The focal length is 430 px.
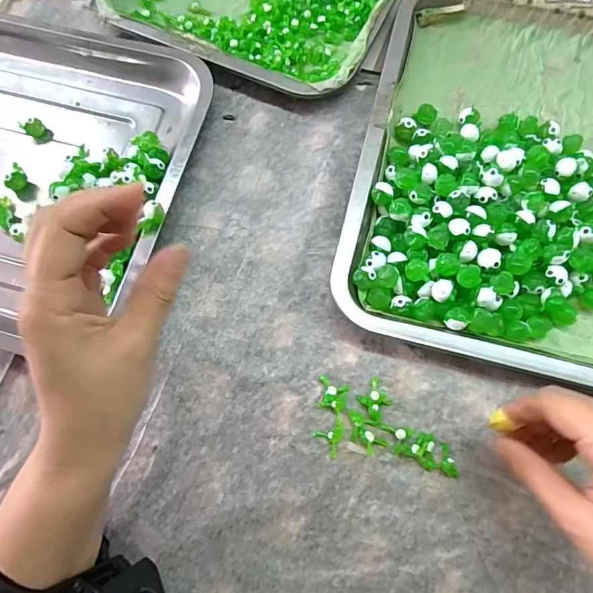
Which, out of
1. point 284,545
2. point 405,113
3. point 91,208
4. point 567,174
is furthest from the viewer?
point 405,113

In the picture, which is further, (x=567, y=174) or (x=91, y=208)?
(x=567, y=174)

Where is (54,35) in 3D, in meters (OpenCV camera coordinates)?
(-0.202, -0.218, 0.358)

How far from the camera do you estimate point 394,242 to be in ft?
1.003

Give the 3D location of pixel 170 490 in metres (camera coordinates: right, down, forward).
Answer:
(-0.080, 0.123, 0.274)

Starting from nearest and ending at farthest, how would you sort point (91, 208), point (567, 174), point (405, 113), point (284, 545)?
point (91, 208)
point (284, 545)
point (567, 174)
point (405, 113)

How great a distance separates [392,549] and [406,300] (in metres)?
0.154

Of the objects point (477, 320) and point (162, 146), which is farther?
point (162, 146)

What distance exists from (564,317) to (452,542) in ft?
0.527

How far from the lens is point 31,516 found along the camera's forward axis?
0.650 ft

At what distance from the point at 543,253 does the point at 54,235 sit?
0.955ft

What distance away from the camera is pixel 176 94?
356mm

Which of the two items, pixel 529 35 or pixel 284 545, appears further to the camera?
pixel 529 35

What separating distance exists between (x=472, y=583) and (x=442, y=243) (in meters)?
0.209

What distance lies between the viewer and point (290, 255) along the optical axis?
31.5 centimetres

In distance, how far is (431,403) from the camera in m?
0.286

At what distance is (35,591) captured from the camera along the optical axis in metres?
0.208

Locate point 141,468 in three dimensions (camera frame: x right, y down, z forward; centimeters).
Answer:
(-10.0, 11.1, 27.8)

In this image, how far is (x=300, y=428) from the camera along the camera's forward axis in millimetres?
285

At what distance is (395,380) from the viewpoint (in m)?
0.290

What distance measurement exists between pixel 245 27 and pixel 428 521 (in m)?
0.405

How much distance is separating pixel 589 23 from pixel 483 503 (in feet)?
1.253

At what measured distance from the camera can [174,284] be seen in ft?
0.667
